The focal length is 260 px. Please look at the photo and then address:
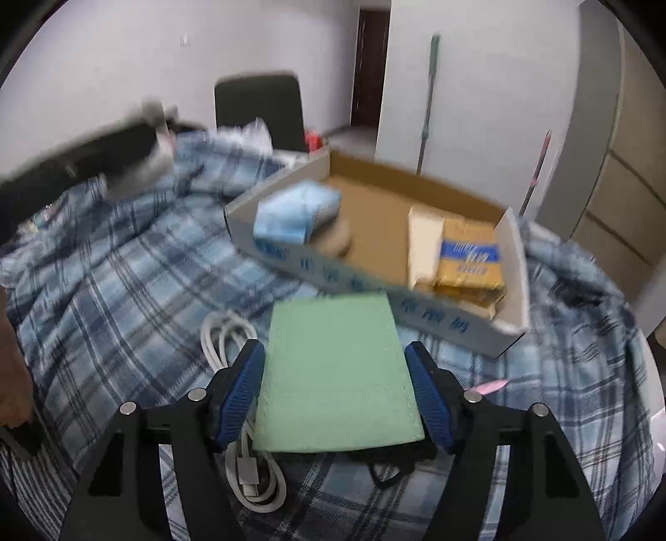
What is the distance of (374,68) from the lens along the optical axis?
9.127 feet

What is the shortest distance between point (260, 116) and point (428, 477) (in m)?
1.108

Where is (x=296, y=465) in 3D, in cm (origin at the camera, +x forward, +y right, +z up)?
(10.6, -1.8, -9.7)

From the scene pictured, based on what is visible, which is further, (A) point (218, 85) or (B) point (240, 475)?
(A) point (218, 85)

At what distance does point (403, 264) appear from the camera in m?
0.219

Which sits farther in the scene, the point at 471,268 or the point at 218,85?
the point at 218,85

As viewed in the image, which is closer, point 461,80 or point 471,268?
point 471,268

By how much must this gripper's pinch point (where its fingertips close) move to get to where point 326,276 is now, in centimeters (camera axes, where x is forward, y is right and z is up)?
(5.0, -0.5, 3.7)

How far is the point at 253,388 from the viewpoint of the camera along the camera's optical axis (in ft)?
0.307

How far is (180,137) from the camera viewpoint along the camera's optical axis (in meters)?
0.275

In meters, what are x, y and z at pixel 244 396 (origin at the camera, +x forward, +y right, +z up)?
(0.083, -0.032, -0.044)

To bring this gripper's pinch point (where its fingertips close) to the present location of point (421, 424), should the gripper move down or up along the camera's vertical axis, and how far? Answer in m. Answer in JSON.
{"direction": "down", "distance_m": 0.020}

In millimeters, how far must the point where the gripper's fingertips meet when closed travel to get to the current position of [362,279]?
53

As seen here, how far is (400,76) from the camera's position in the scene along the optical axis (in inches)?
36.66

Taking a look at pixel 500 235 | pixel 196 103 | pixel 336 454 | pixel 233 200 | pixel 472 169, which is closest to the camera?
pixel 336 454

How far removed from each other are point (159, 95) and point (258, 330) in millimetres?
1784

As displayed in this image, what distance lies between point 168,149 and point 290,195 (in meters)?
0.116

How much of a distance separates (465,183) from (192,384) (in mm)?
1376

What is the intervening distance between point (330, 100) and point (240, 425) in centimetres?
367.3

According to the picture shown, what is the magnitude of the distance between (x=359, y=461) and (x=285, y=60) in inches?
112.37

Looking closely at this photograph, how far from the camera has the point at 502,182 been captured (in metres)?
1.013

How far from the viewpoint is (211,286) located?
19.2 centimetres

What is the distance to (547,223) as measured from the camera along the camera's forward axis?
0.847m

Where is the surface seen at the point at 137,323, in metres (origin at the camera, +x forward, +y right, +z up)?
(0.157, -0.153, -0.036)

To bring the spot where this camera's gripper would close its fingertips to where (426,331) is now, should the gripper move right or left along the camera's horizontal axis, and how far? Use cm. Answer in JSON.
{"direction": "right", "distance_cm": 6.5}

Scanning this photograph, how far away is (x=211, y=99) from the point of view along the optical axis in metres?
1.402

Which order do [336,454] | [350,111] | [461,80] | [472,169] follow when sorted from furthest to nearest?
[350,111]
[472,169]
[461,80]
[336,454]
